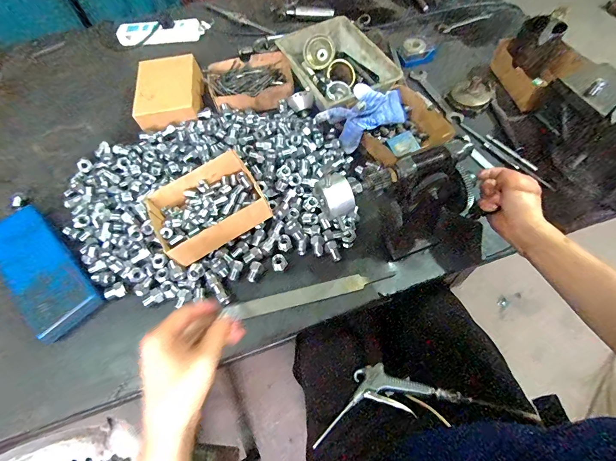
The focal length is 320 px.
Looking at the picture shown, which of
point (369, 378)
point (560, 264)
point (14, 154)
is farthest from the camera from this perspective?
point (14, 154)

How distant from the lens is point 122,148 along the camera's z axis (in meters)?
0.61

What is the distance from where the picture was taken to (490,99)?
0.65 m

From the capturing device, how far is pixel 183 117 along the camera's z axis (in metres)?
0.64

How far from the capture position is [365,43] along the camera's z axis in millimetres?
693

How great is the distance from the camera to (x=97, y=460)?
1.404 feet

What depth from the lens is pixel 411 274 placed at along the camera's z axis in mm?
500

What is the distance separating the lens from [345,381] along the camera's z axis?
1.842 ft

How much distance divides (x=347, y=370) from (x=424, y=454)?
0.531 feet

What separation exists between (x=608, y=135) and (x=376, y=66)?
0.42 m

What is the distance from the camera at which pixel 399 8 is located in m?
0.89

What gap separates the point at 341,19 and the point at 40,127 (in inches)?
29.26

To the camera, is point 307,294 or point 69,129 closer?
point 307,294

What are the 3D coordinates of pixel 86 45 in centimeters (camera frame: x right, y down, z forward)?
(-67.5, -56.3, 98.5)

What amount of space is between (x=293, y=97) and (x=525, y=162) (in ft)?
1.48

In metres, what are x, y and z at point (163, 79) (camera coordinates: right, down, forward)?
(-0.304, -0.318, 0.681)

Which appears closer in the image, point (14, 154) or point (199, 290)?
point (199, 290)

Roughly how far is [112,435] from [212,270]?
248mm

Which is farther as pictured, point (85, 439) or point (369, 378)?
point (369, 378)

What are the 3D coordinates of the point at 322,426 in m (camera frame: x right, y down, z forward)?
(0.023, 0.317, 0.525)

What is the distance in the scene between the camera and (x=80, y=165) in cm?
59.6

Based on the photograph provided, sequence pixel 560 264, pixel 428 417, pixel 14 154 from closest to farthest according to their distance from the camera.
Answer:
pixel 560 264 < pixel 428 417 < pixel 14 154

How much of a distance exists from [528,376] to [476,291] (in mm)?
294
